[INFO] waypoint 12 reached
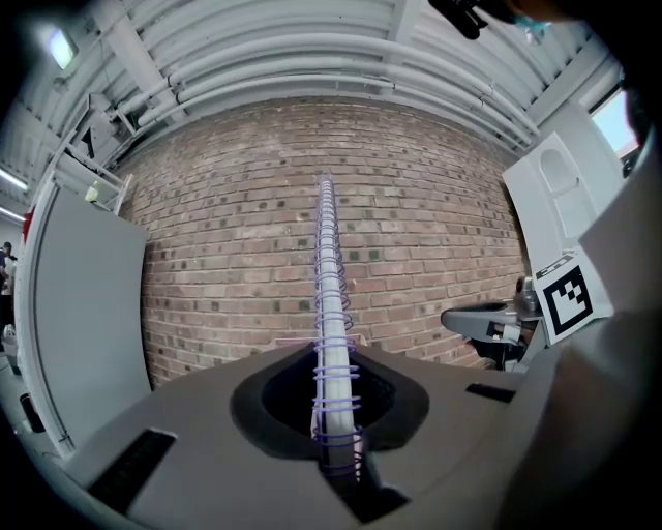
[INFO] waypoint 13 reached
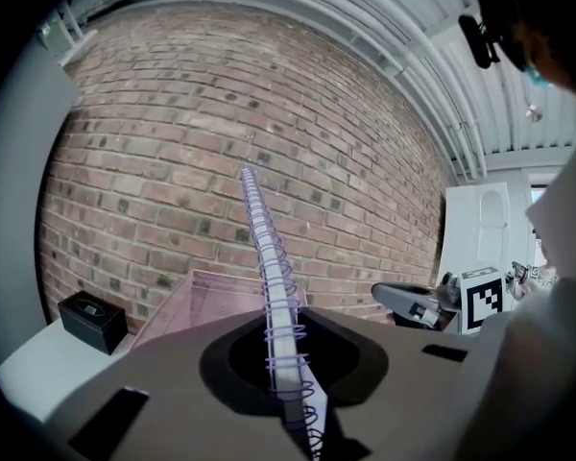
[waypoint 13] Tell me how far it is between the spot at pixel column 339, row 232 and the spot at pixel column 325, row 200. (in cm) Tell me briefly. Around 12.8 cm, point to point.
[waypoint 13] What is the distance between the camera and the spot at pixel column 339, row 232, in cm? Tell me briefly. Depth: 50.5 cm.
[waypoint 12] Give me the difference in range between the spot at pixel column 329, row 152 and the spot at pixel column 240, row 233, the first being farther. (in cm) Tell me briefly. 9.1 cm more distance.
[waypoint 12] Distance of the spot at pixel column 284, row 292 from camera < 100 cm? Yes
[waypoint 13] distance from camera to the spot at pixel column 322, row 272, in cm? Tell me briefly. Around 48.6 cm.
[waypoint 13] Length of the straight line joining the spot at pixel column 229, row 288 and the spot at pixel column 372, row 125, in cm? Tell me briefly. About 92.3 cm.
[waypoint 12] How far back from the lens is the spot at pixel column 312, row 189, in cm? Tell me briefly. Maybe 63.4 cm.
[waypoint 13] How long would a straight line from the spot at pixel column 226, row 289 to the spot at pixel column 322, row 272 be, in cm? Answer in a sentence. I get 31.5 cm.
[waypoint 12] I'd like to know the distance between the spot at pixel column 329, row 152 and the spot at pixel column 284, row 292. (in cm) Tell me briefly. approx 69.0 cm
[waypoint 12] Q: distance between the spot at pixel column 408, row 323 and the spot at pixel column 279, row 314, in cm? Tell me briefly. approx 49.3 cm
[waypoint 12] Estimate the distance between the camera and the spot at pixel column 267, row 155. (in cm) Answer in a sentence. I'd say 66.1 cm.
